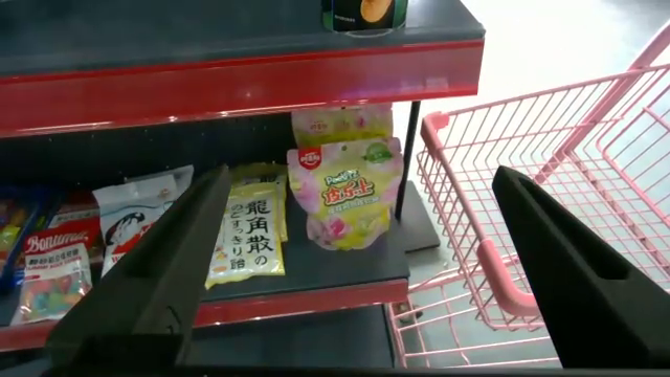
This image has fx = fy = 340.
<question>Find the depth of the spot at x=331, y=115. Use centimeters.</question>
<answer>about 58.5 cm</answer>
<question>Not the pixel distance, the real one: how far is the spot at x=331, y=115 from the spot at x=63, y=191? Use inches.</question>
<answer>about 22.5 in</answer>
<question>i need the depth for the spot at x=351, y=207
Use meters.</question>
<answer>about 0.566 m</answer>
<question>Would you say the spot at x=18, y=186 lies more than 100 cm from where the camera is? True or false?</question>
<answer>false</answer>
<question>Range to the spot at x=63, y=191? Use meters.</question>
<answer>about 0.696 m</answer>
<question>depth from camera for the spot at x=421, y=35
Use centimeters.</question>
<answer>about 28.0 cm</answer>
